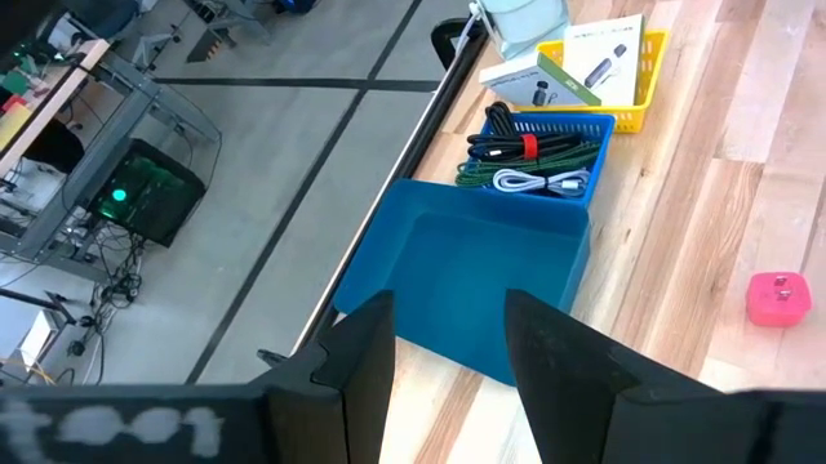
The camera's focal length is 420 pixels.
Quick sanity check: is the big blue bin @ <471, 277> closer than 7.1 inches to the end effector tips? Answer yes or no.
no
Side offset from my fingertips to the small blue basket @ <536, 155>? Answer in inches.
5.0 inches right
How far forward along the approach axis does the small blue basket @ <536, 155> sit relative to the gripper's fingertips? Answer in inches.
15.1 inches
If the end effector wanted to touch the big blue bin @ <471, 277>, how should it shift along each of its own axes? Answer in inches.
2.2 inches right; 6.5 inches down; 14.2 inches forward
